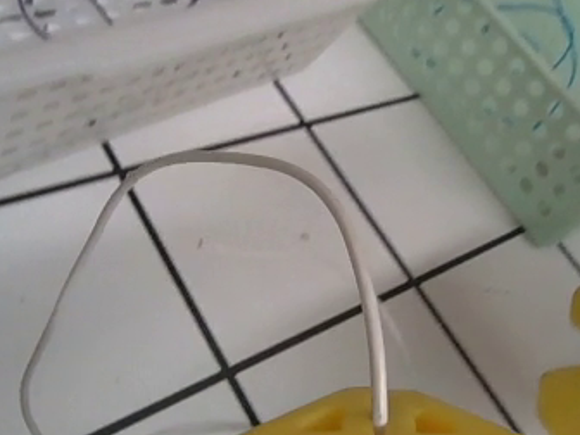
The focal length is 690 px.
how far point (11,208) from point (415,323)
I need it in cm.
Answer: As the crow flies, point (11,208) to point (415,323) is 17.4 centimetres.
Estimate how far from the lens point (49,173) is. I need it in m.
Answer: Measured from the camera, point (49,173) is 0.293 metres away.
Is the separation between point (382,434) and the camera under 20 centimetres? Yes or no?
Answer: Yes.
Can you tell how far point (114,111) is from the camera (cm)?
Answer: The distance from the camera to point (114,111) is 27.3 centimetres.
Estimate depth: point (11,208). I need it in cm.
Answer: The distance between the lens and point (11,208) is 28.0 centimetres.
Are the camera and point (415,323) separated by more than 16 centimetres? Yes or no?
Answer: Yes.
